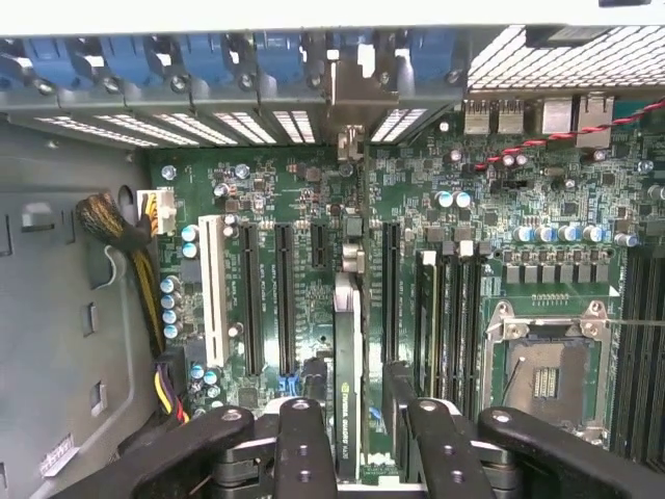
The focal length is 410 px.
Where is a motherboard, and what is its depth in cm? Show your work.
Position in the image: (313, 269)
Edges: (165, 329), (625, 268)
Apparent span = √((625 − 165)² + (329 − 268)²) = 464 px
True span ≈ 27.1 cm
Depth = focal length × true span ÷ apparent span = 410 × 27.1 ÷ 464 = 23.9 cm
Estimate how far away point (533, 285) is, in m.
0.240
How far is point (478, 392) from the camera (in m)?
0.248
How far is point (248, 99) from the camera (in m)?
0.123
